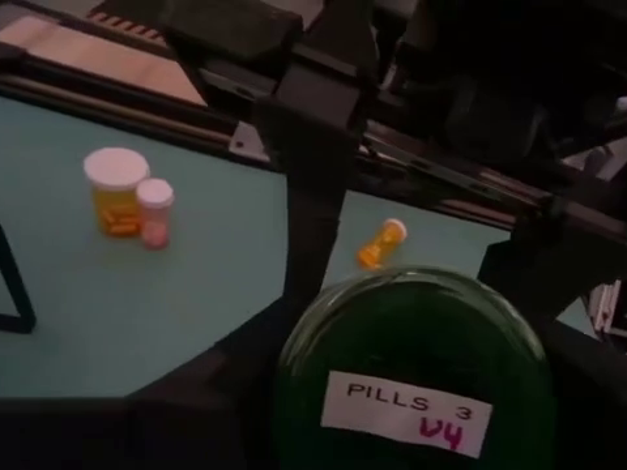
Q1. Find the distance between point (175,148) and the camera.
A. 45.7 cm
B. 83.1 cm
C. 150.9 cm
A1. A

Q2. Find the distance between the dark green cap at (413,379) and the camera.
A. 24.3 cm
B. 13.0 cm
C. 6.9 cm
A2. C

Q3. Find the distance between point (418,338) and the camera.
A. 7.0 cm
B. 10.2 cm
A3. A

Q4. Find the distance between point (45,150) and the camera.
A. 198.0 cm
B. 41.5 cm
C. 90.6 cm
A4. B

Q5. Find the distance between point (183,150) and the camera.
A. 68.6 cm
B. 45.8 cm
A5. B

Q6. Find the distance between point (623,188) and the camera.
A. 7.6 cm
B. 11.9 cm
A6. B

